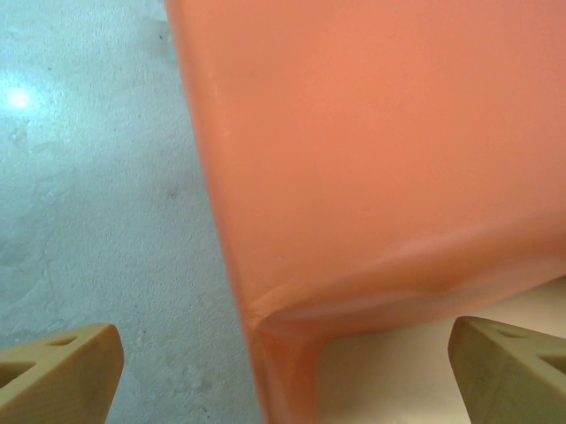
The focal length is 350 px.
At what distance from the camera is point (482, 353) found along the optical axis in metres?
0.080

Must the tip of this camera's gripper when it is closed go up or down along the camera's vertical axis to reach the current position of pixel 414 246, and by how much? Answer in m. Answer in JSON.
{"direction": "up", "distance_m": 0.027}

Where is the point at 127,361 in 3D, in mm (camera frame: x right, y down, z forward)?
(-61, 61, 136)

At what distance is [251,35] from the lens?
0.086 meters

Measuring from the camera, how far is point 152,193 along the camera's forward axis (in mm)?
152

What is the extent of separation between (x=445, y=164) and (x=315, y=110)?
3.1 centimetres

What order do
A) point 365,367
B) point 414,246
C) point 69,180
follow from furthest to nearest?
point 69,180, point 365,367, point 414,246

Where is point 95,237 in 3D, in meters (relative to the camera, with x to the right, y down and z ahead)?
(-0.080, 0.012, 0.148)

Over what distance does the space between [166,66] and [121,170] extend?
0.056 m

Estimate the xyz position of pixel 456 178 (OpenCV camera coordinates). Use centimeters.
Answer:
(3.9, -0.7, 7.4)

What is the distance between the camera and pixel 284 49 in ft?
0.277

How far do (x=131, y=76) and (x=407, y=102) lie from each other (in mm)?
139

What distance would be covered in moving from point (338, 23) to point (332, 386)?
4.84 inches

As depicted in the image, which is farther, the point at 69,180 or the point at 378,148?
the point at 69,180

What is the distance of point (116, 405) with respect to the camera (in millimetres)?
133

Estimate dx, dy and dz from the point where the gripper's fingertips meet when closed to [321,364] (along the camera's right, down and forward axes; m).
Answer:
(0.015, 0.026, 0.039)

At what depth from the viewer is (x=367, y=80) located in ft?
0.266

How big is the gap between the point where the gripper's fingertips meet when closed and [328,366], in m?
0.050

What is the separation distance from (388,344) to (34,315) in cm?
14.5

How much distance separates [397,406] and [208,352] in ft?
0.247

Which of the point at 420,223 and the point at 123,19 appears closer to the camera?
the point at 420,223

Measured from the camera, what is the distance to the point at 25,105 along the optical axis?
164mm

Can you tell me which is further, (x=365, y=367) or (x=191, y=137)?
(x=191, y=137)

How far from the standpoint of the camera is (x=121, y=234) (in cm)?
14.8

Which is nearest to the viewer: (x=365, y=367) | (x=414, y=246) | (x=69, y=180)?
(x=414, y=246)

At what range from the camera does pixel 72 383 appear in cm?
7.5

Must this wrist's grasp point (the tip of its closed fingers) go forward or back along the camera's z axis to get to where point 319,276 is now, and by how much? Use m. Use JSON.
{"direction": "back", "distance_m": 0.024}
